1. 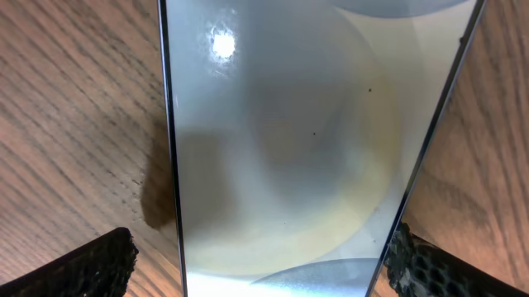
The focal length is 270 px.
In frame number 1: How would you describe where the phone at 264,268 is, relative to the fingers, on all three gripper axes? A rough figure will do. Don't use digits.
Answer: Right zero centimetres / down two centimetres / forward one centimetre.
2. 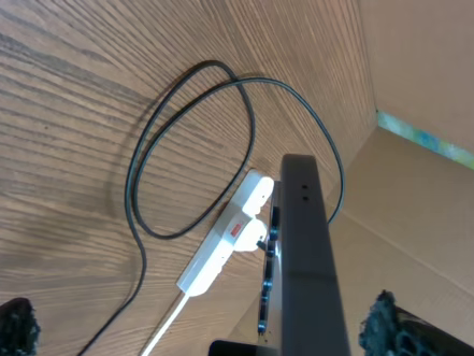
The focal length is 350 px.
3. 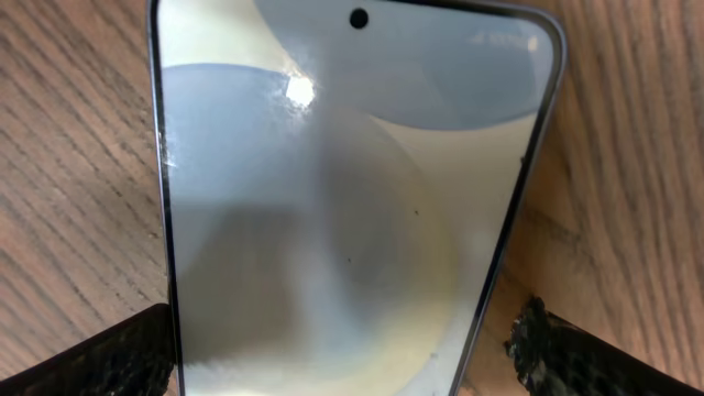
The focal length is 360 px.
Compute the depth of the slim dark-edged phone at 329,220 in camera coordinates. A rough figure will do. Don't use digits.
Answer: Nine centimetres.
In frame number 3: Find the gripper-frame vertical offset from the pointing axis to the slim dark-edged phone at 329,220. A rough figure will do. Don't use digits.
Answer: Up three centimetres.
